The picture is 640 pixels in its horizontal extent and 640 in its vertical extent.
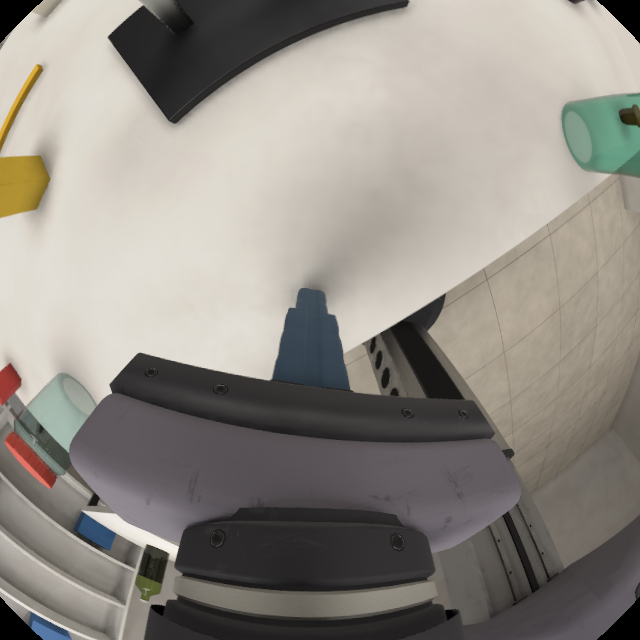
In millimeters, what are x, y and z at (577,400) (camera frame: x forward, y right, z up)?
(1514, 2567, -802)

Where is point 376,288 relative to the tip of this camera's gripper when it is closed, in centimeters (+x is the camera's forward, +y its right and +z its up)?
(0.5, 5.6, 1.3)

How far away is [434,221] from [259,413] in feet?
0.649

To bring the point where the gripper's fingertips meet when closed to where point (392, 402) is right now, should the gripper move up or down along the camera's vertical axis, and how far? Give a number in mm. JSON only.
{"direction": "down", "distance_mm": 41}

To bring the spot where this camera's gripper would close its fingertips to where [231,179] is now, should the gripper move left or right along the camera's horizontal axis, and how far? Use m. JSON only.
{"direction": "left", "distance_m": 0.061}

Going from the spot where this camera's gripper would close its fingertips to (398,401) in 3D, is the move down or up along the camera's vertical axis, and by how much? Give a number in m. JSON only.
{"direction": "down", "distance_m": 0.042}

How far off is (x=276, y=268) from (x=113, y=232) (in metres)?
0.170

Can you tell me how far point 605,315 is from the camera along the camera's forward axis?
3.638 ft

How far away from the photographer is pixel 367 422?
0.227 ft

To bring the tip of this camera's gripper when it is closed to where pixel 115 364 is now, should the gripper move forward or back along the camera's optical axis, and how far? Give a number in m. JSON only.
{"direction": "forward", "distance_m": 0.036}

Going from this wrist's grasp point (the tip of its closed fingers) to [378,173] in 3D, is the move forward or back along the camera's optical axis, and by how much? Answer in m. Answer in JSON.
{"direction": "back", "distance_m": 0.036}

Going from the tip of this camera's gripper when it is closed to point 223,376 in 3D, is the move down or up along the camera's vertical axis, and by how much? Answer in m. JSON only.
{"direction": "down", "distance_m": 0.032}

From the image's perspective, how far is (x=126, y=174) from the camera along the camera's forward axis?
0.157 metres

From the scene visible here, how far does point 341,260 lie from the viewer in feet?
0.661

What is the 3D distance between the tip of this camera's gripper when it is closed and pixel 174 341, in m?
0.146

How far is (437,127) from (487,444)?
221 mm

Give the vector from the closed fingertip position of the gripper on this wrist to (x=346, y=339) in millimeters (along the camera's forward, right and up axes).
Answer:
(25, 33, -32)

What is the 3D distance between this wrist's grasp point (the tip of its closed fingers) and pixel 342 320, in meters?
0.036

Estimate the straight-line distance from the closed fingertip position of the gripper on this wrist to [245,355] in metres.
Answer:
0.086

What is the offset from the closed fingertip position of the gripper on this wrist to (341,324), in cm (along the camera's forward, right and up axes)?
(1.8, 2.7, -1.8)
